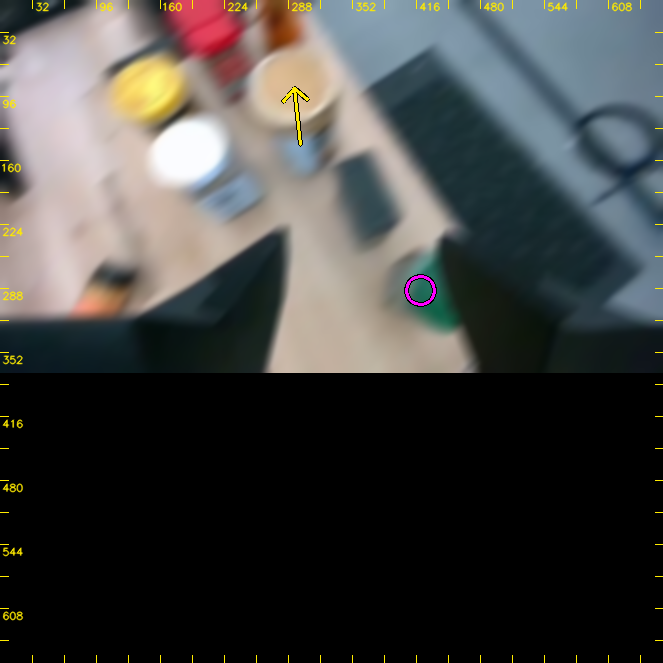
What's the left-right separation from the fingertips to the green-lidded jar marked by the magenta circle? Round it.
Right 4 centimeters.
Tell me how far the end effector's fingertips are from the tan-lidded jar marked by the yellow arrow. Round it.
15 centimeters.
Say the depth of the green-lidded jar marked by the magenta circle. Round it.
19 centimeters.
